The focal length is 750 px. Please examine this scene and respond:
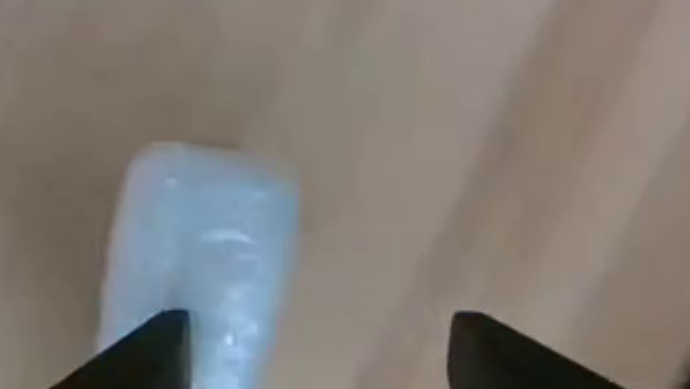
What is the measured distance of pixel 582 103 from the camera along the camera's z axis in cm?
19.5

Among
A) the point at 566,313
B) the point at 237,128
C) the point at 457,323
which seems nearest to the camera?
the point at 457,323

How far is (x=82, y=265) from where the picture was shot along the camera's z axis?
14.1cm

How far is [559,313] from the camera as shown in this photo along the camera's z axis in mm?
211

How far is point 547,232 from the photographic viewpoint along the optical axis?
201 mm

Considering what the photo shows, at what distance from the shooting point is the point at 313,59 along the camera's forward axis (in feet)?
0.509

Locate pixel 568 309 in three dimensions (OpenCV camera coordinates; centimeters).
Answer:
(6.0, 3.1, 21.2)

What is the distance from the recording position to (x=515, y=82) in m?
0.183

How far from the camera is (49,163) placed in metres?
0.134

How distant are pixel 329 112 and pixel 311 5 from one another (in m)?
0.022

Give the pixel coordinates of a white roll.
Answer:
[204,285]

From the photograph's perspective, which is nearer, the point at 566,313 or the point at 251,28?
the point at 251,28

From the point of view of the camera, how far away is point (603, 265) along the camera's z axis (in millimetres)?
214

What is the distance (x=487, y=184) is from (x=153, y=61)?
8.8 centimetres

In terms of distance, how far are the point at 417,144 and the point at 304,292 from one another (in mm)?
42

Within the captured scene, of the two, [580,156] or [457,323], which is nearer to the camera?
[457,323]

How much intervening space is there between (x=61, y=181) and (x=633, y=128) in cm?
14.6

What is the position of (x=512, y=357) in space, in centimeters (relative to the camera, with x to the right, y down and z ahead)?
(1.9, 1.9, 9.1)
